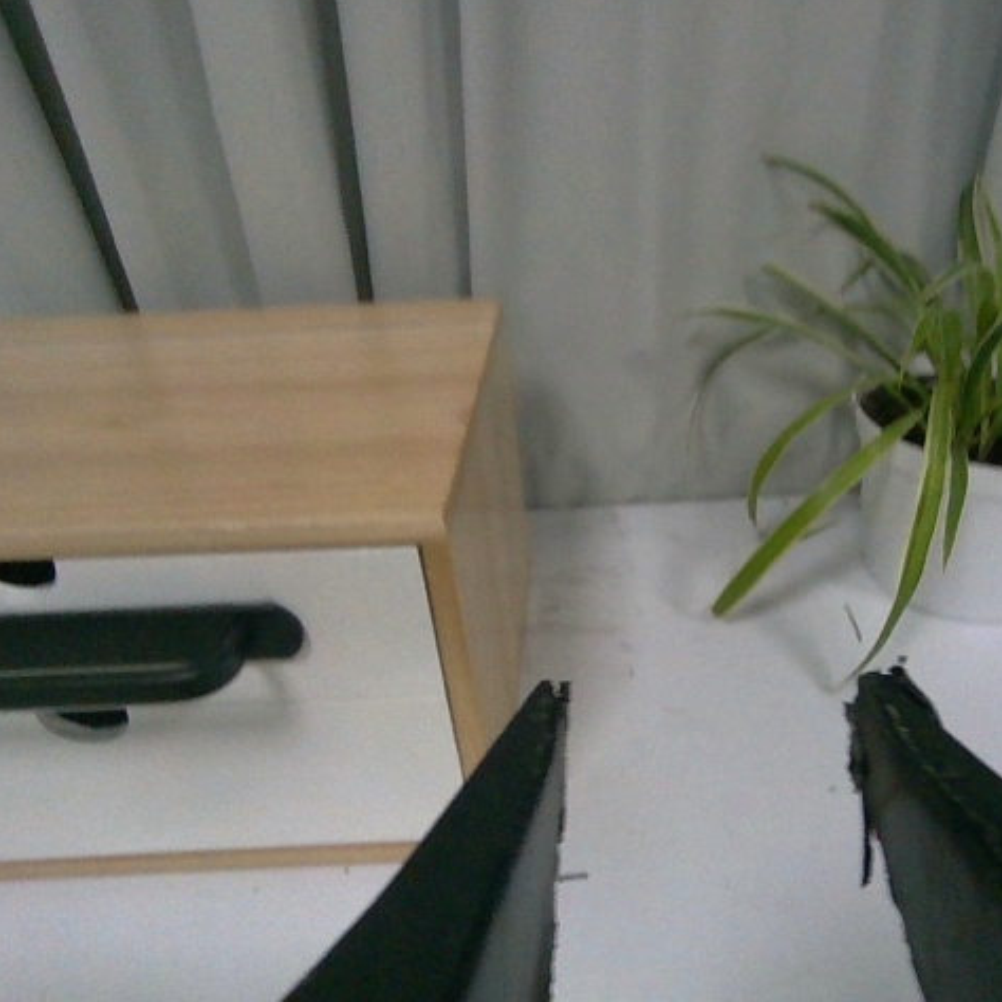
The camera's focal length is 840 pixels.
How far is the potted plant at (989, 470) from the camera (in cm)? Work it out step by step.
Actual size ≈ 27.2 cm
Opposite edges: (988, 619), (991, 204)
Apparent size = √((991 - 988)² + (619 - 204)²) = 415 px
Depth = focal length × actual size / apparent size = 840 × 27.2 / 415 = 55.1 cm
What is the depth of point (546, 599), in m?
0.607
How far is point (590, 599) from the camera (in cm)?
60.6
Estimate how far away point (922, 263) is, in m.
0.590
